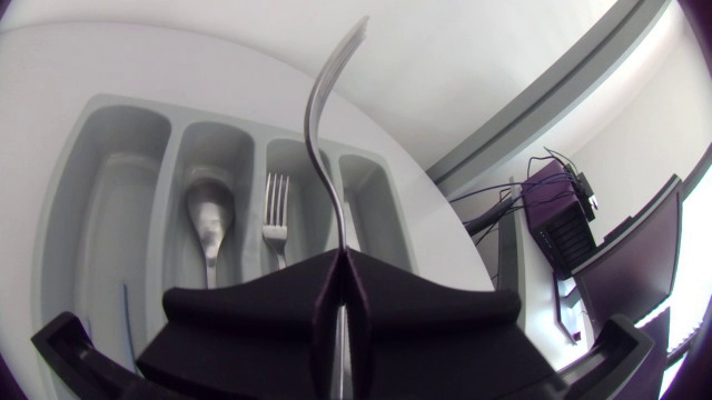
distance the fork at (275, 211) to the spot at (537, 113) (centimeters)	38.0
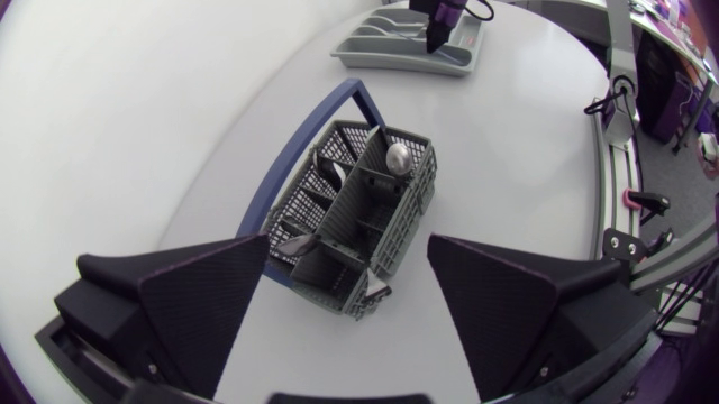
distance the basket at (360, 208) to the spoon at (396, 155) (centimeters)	11.0
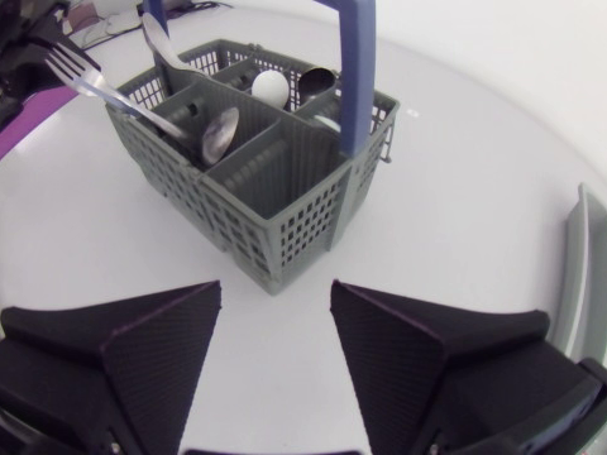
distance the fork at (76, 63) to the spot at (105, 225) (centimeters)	17.6
